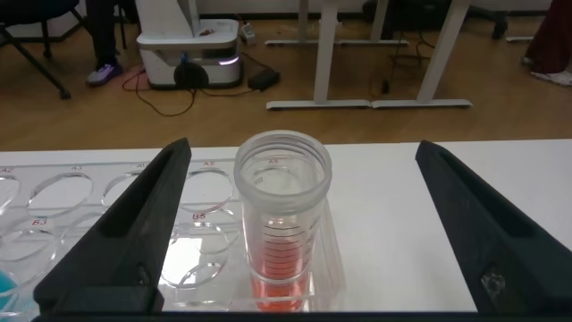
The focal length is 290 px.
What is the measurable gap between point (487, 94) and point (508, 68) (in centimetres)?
51.2

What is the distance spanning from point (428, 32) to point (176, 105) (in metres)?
2.326

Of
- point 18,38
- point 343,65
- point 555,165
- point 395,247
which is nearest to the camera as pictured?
point 395,247

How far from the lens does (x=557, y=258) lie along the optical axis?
75mm

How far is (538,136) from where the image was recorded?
1470mm

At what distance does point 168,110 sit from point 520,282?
5.618 feet

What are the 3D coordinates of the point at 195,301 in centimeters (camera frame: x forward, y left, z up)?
(16.7, 5.0, -8.2)

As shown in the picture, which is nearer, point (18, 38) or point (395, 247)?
point (395, 247)

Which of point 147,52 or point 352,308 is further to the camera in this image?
point 147,52

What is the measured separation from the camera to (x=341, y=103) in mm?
1632

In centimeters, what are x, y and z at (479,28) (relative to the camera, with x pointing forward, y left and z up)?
(269.8, -187.2, 124.6)

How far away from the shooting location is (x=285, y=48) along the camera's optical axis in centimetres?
228.0

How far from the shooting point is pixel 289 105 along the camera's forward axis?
5.258ft

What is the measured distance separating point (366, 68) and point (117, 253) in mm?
2164

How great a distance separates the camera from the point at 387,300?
17.3cm

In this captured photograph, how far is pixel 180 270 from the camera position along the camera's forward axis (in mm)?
180

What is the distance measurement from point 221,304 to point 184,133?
1.380m

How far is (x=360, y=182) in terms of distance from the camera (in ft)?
0.801

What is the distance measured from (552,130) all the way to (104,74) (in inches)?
101.80

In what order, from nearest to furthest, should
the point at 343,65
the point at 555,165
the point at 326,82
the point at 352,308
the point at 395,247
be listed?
the point at 352,308 → the point at 395,247 → the point at 555,165 → the point at 326,82 → the point at 343,65

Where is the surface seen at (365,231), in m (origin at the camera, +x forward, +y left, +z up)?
(0.209, -0.061, -0.051)

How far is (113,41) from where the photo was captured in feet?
6.035
